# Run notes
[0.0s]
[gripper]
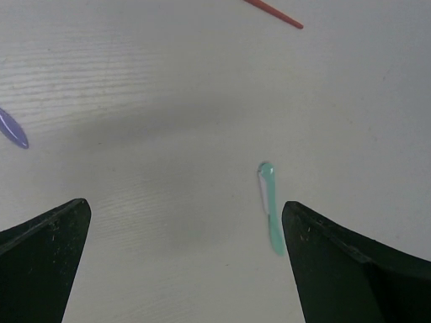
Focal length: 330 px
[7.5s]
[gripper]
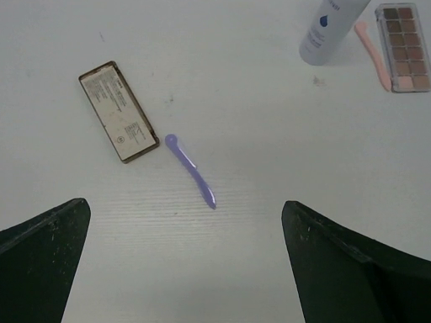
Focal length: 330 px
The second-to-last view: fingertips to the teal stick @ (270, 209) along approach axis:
10.4 centimetres.
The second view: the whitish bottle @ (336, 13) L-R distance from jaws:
Right 14.9 centimetres.
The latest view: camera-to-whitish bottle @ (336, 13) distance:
34.2 centimetres.
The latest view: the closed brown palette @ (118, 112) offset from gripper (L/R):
Left 9.3 centimetres.
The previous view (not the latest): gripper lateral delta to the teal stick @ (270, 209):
Right 8.1 centimetres.
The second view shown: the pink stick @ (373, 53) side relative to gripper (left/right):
Right.
